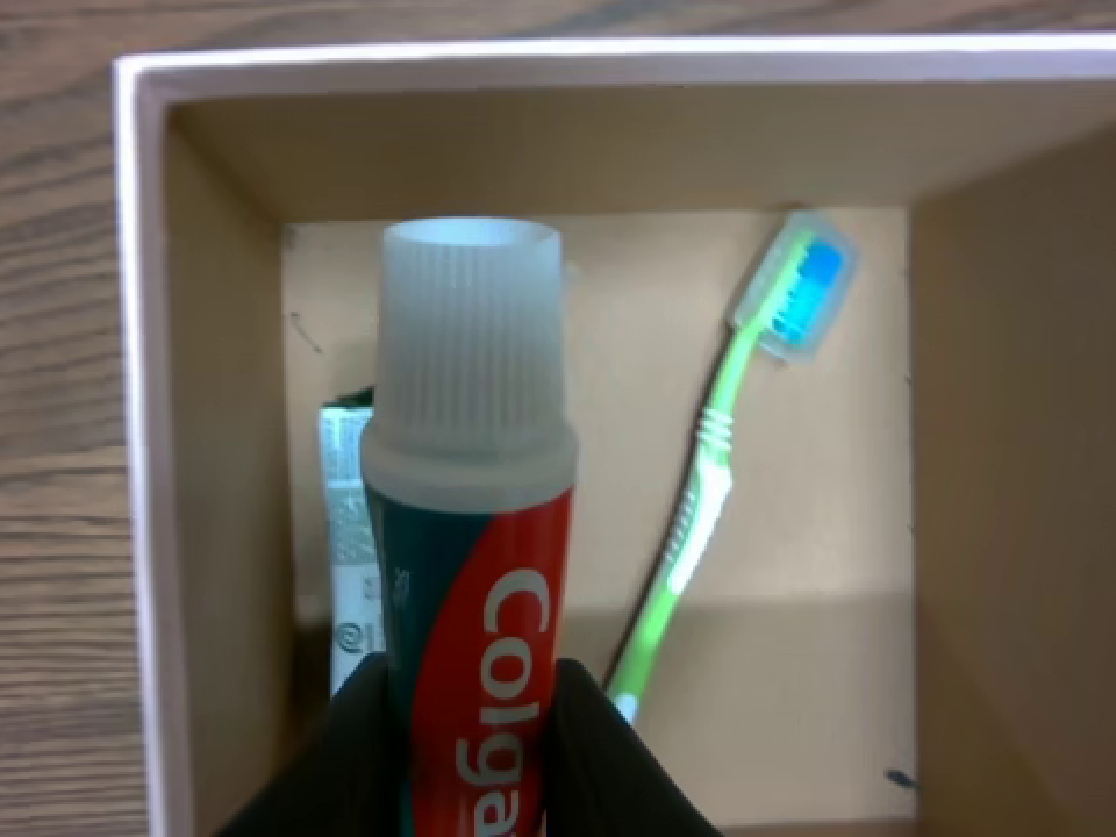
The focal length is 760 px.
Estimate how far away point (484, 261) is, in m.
0.065
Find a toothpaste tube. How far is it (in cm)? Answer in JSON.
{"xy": [468, 438], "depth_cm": 6.7}
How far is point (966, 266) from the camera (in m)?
0.196
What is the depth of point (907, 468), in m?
0.221
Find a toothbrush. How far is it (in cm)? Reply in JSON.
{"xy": [805, 270], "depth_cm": 21.0}
